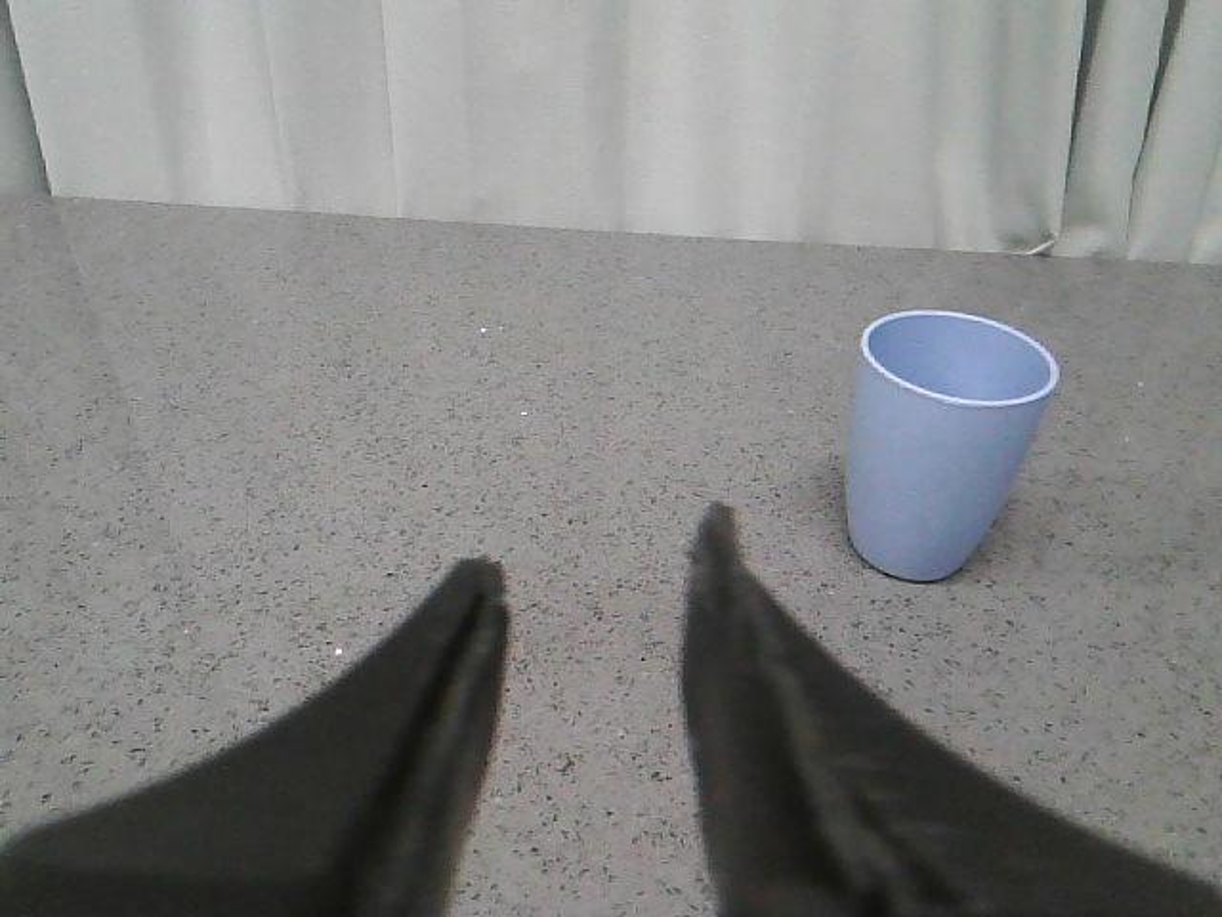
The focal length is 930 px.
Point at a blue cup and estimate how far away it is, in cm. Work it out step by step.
Position in the image: (940, 482)
Edge pixels: (932, 580), (965, 313)
Size in the image = sqrt((965 - 932)^2 + (580 - 313)^2) = 269 px
Actual size ≈ 12.1 cm
Depth = focal length * actual size / size in the image = 930 * 12.1 / 269 = 41.8 cm
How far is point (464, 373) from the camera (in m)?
0.57
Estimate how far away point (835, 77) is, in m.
0.69
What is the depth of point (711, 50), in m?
0.70
